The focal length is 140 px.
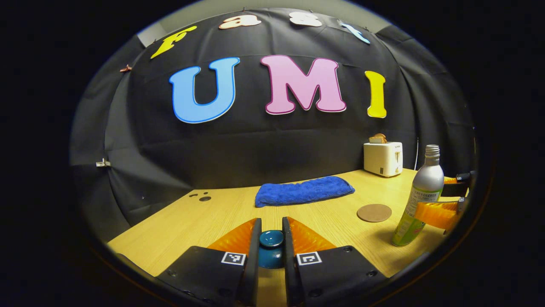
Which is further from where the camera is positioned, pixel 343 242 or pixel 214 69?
pixel 214 69

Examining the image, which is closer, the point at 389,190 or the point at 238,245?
the point at 238,245

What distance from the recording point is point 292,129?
22.98 inches

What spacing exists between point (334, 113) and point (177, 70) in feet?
2.641

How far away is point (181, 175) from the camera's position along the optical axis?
56.6 cm

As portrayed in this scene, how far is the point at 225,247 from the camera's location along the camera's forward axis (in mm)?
69

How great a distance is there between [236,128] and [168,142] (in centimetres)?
34.3

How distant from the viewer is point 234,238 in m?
0.083

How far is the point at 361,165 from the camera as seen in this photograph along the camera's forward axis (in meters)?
0.691

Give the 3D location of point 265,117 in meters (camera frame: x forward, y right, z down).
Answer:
(0.551, -0.043, -0.184)

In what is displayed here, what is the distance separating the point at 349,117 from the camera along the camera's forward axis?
1.974 feet

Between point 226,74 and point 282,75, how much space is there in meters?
0.245

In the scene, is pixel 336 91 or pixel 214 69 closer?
pixel 214 69

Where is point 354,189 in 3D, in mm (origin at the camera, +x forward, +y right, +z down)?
(422, 280, 132)

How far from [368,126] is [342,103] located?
22.9 centimetres

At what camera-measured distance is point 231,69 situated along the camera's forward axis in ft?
1.506

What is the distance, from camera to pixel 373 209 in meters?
0.267

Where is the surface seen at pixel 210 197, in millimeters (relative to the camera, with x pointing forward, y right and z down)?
(536, -288, 204)

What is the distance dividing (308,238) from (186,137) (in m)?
0.623

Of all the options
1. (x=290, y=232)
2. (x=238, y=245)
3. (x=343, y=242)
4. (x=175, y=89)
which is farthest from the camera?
(x=175, y=89)

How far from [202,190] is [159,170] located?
10.59 inches

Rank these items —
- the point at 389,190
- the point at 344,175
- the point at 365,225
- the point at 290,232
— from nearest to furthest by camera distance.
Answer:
1. the point at 290,232
2. the point at 365,225
3. the point at 389,190
4. the point at 344,175

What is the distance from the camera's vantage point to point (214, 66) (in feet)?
1.436
